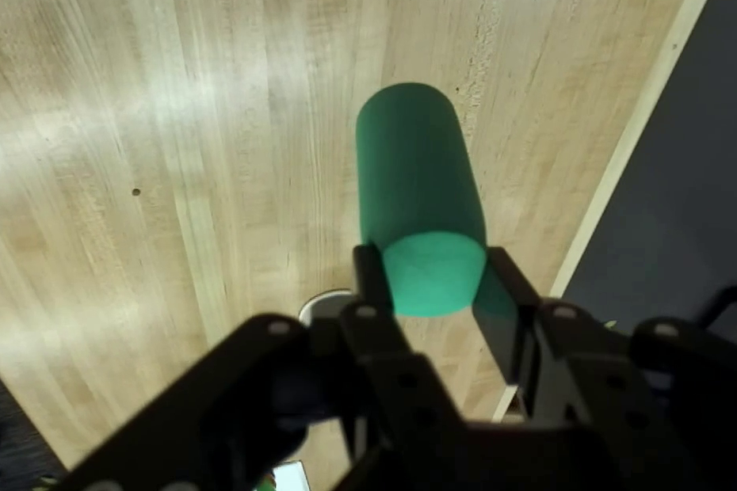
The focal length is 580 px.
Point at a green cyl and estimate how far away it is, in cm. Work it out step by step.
Pixel: (421, 209)
Edges: (360, 207), (477, 192)
Size in pixels = sqrt((477 - 360)**2 + (207 - 192)**2) = 118 px
Actual size ~ 3.5 cm
Distance = focal length * actual size / size in pixels = 580 * 3.5 / 118 = 17.2 cm
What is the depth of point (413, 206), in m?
0.16
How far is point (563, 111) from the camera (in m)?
0.45
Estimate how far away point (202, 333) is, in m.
0.59
